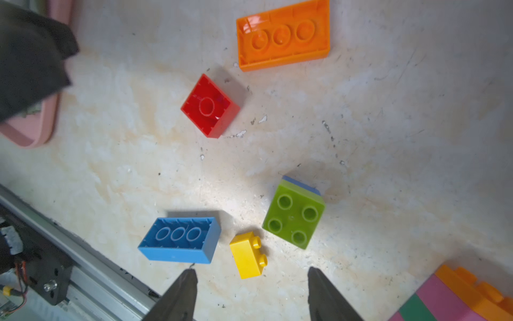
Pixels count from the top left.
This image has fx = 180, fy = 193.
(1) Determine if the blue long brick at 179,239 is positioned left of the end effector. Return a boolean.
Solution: True
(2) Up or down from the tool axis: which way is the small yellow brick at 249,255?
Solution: down
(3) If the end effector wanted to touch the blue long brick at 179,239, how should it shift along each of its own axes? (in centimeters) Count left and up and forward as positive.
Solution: 6.4, -3.0, 5.0
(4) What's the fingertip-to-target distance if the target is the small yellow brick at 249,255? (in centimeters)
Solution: 5.8
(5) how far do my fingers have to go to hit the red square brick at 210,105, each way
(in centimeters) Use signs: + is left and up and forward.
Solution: 3.4, 6.7, 8.3
